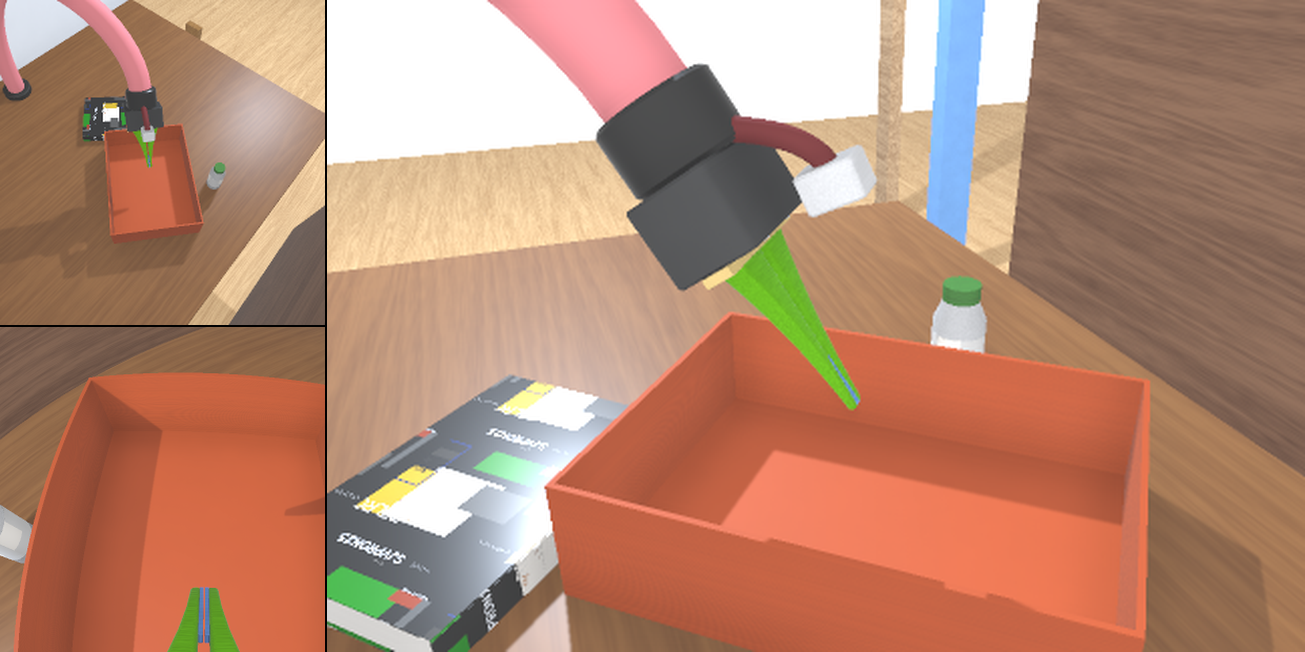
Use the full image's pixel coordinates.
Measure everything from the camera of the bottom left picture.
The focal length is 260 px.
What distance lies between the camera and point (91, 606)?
0.675ft

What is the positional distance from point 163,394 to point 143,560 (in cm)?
14.9

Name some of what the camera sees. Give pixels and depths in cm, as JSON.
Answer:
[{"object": "bin", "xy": [209, 517], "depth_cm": 22.4}]

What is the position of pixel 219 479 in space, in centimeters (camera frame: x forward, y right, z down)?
(24.0, 5.4, -1.0)

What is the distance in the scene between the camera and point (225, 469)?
0.243m

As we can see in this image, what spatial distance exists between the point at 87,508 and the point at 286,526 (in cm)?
18.3

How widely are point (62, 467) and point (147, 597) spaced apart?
0.408 feet

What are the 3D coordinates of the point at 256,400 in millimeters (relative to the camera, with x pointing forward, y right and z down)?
(212, 83, -82)

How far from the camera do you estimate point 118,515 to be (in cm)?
23.9

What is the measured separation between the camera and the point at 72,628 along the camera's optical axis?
0.196 m

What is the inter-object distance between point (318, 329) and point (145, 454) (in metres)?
0.404

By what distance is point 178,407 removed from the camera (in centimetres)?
23.9

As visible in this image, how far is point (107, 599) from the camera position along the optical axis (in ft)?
0.677

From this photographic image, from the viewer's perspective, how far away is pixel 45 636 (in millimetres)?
157

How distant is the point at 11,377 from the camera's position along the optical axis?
43.6cm
